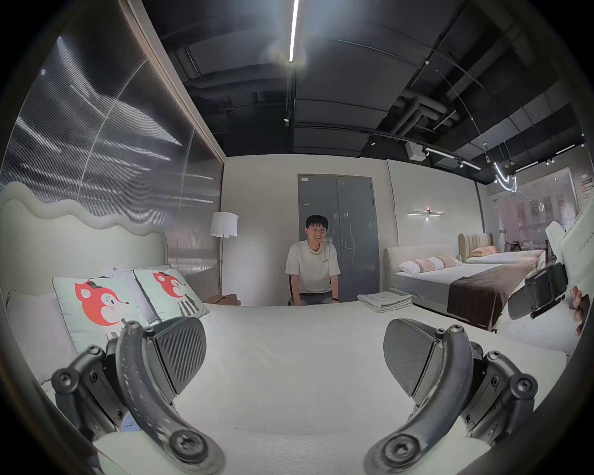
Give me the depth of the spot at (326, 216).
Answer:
It's roughly 295.8 cm from the lens.
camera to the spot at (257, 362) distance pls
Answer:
52.4 cm or so.
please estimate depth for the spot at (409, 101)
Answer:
That's 215.0 cm.
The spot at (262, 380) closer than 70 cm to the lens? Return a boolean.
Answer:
true
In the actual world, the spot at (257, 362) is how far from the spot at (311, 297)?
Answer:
~100.5 cm
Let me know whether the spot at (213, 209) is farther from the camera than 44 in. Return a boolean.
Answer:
true
